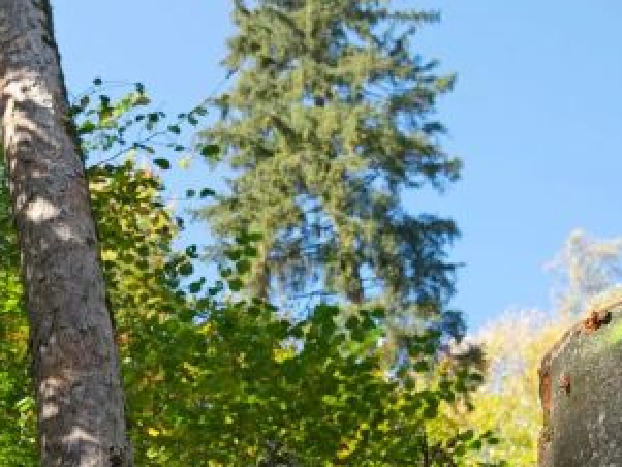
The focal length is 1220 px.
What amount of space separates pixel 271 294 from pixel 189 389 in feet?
43.2

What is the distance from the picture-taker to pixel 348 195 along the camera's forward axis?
25092 mm

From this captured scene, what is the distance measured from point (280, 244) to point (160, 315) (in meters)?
10.6

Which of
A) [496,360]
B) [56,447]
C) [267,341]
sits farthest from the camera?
[496,360]

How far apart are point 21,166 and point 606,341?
3233 mm

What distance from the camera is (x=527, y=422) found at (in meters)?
37.4

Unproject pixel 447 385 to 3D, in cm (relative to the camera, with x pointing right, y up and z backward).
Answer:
(129, -148, -1217)

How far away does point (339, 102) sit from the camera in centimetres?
2648

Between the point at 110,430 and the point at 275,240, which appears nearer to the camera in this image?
the point at 110,430

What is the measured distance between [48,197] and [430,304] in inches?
775

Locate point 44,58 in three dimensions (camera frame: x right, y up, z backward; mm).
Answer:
(-1322, 875, -6023)

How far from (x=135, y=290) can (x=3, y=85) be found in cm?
873

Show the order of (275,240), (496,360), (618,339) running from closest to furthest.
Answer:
1. (618,339)
2. (275,240)
3. (496,360)

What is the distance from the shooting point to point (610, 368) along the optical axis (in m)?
3.26

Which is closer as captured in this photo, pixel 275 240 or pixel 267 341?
pixel 267 341

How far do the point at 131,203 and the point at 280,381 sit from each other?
239 cm

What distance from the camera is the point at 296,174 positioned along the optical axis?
25542 mm

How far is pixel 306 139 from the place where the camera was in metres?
25.5

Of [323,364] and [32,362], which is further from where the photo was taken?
[323,364]

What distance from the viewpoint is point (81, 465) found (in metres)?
4.92

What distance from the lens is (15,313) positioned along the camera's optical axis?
1402 centimetres

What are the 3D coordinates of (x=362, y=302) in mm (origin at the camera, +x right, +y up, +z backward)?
(941, -1326, -23730)

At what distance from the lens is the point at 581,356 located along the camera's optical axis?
3357mm
